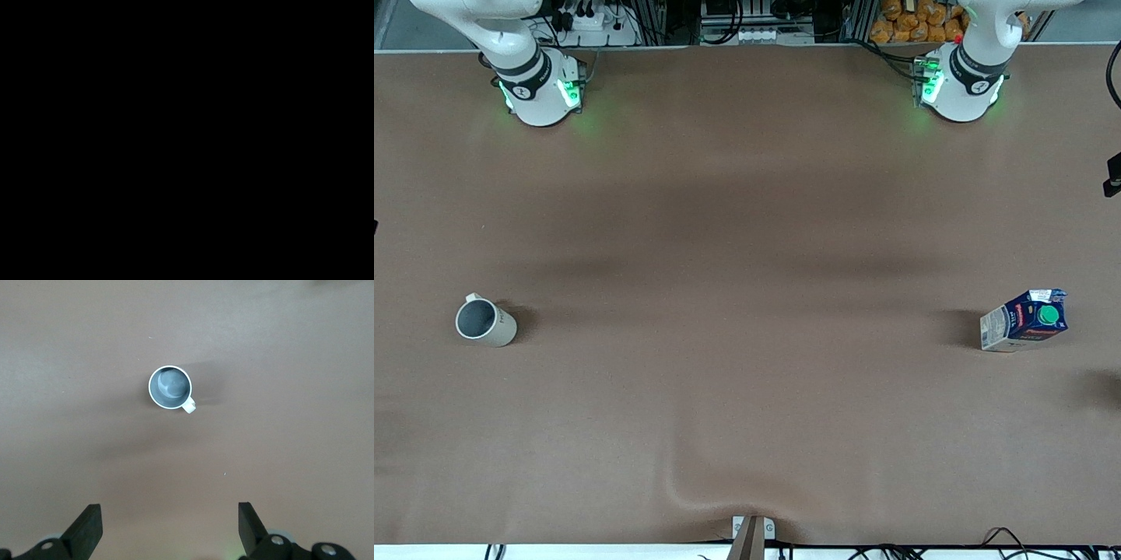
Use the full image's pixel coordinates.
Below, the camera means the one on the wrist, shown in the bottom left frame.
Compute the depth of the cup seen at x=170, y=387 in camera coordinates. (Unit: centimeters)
I'd say 54.2 cm.

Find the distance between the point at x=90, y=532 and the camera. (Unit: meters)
Roughly 0.131 m.

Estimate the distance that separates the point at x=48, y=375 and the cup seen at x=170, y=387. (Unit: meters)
Around 0.289 m, point to point.

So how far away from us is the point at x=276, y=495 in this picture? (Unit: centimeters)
It's roughly 61.4 cm from the lens.

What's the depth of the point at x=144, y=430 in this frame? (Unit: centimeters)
I'd say 57.4 cm.

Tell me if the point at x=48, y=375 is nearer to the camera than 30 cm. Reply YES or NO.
NO

